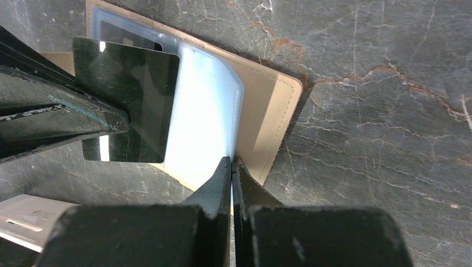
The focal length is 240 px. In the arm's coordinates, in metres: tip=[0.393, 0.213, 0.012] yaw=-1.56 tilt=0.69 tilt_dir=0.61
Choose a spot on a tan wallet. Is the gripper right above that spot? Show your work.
Tan wallet: pixel (273, 89)
Where the gripper would land: (237, 156)
Offset right in the picture ≈ 0.023 m
Offset up in the picture ≈ 0.046 m
Picture right, in the arm's axes = (cos(yaw), sin(yaw)) = (cos(-1.56), sin(-1.56)) = (0.011, -1.000)
Picture up, in the arm's axes = (-sin(yaw), cos(yaw)) = (1.000, 0.011)
Move = offset right × picture right + offset up × picture up = 0.023 × (0.011, -1.000) + 0.046 × (1.000, 0.011) = (0.046, -0.022) m
New position = tip + move = (0.393, 0.213) + (0.046, -0.022) = (0.439, 0.191) m
Length of the move = √(0.046² + (-0.022)²) = 0.051 m
Lined up (within 0.02 m)? 0.051 ≥ 0.02, so no
